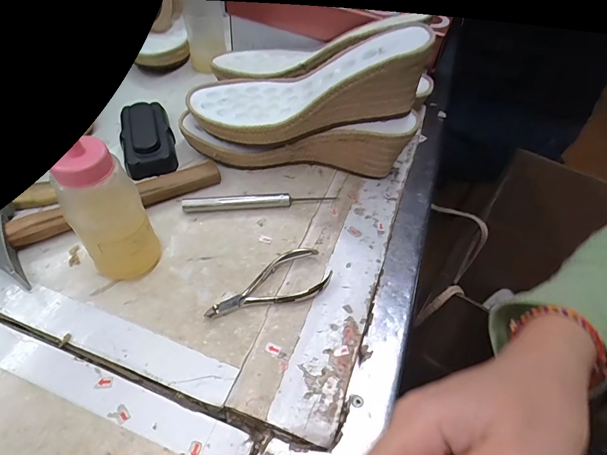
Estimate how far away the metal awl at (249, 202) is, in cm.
35.1
